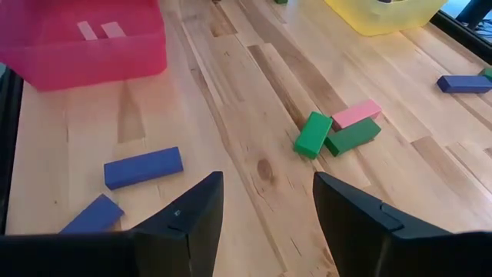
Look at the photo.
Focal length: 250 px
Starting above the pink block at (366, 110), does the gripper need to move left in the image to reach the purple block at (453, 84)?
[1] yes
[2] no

2

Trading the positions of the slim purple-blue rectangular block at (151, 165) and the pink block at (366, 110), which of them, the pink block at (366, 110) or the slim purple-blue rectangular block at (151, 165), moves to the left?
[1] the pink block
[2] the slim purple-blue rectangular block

1

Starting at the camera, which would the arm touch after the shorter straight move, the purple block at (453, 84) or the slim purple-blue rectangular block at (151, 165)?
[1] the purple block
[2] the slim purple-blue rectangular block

2

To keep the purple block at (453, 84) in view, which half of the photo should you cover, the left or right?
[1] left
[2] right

1

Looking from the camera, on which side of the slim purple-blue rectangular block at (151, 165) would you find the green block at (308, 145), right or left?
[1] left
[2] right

2

